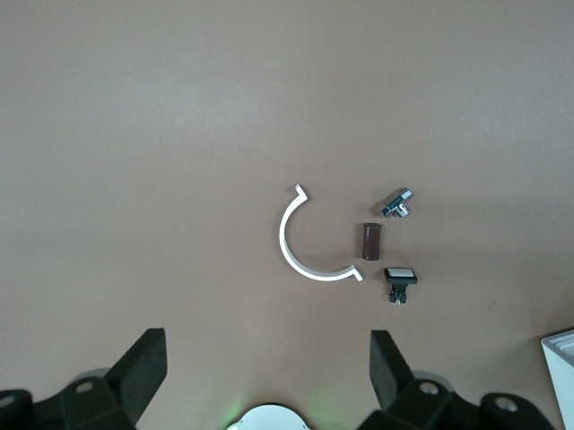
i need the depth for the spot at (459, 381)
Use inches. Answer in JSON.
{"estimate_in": 26.0}
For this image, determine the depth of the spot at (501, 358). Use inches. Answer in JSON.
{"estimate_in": 25.4}
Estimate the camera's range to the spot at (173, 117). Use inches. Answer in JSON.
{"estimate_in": 23.2}
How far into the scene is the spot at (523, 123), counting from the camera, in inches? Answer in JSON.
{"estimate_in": 22.1}
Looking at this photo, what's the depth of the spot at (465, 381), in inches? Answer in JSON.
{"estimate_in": 26.0}
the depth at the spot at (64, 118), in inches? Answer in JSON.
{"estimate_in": 23.6}
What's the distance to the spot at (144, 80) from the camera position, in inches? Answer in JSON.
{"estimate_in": 22.8}
